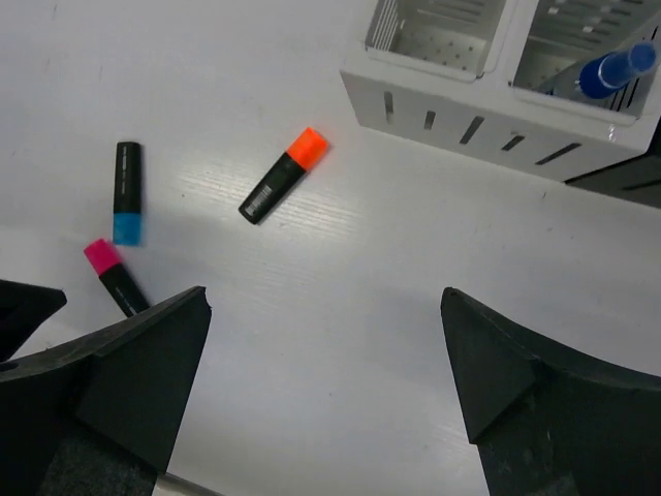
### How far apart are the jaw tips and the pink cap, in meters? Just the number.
0.348

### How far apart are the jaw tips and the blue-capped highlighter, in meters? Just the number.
0.328

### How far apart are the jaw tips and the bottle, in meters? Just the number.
0.207

